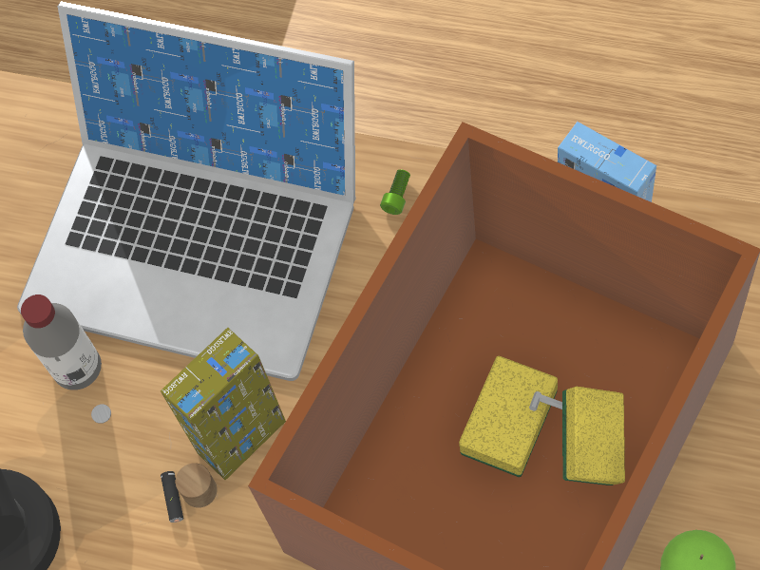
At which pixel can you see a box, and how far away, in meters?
[224,403], 1.503 meters

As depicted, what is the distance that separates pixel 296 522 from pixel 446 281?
1.166ft

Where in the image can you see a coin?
(101, 413)

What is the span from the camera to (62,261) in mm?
1739

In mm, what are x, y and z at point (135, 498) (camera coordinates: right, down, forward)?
(-246, 215, 1635)

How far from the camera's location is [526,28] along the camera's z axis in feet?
8.651

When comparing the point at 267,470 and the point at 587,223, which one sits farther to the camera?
the point at 587,223

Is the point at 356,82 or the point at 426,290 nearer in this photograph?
the point at 426,290

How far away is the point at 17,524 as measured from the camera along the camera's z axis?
4.897 feet

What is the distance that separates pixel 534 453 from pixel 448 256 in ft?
0.706

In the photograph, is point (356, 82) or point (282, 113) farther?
point (356, 82)

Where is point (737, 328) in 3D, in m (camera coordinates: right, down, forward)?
(0.355, 0.043, 1.610)

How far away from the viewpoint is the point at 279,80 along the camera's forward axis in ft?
5.371

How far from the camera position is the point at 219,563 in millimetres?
1599

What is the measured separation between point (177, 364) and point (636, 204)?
1.696 feet

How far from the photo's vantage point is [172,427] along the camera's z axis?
1.662 meters

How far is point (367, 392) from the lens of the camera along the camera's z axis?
157.8cm

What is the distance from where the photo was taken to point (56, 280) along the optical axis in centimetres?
173.0

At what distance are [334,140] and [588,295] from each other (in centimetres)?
30.7
